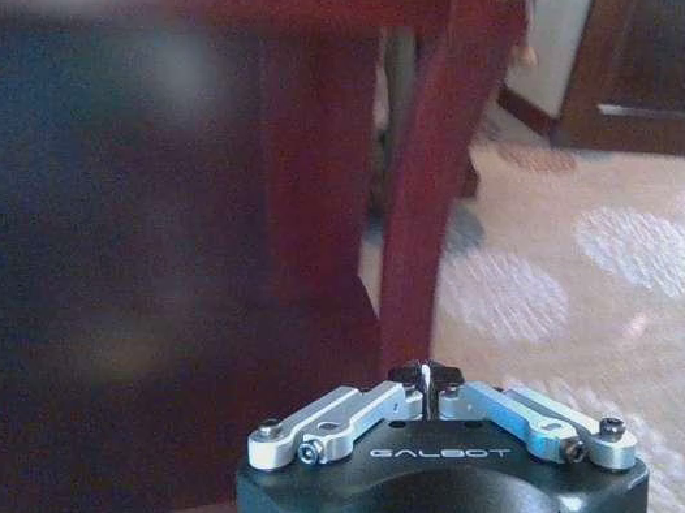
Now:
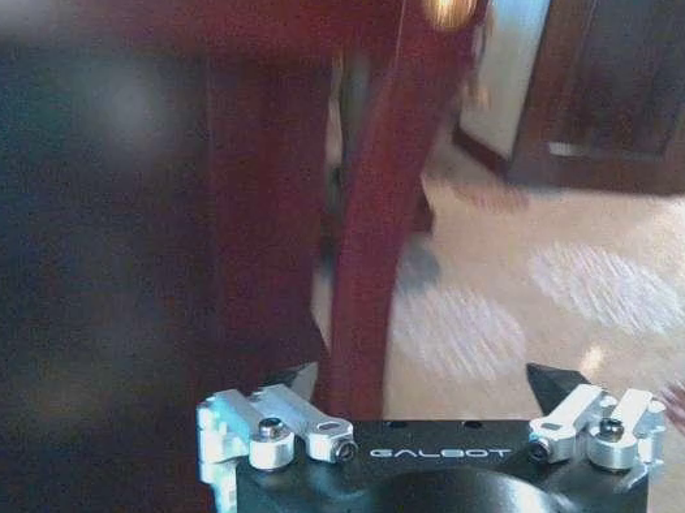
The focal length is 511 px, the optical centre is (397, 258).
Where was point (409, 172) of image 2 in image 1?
[458, 143]
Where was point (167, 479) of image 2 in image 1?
[227, 427]
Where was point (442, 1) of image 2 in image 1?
out of view
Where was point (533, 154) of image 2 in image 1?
[582, 114]
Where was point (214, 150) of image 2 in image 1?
[265, 117]
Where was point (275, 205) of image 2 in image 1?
[323, 170]
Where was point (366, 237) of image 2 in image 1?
[414, 205]
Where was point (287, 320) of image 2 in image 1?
[334, 282]
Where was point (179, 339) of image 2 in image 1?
[234, 298]
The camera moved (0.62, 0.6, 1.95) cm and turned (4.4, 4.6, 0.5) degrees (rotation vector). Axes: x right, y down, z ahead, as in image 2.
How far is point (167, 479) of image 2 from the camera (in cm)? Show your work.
In image 1: (227, 427)
Lens distortion: small
Without the rotation = (227, 427) rotated by (-4.4, -4.6, -0.5) degrees = (176, 480)
Disparity in x = 176 - 167 = 9 px, too small to triangulate
Depth ≈ 71.0 cm
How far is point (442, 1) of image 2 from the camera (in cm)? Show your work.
In image 1: out of view, so can't triangulate
Depth ≈ 36.3 cm
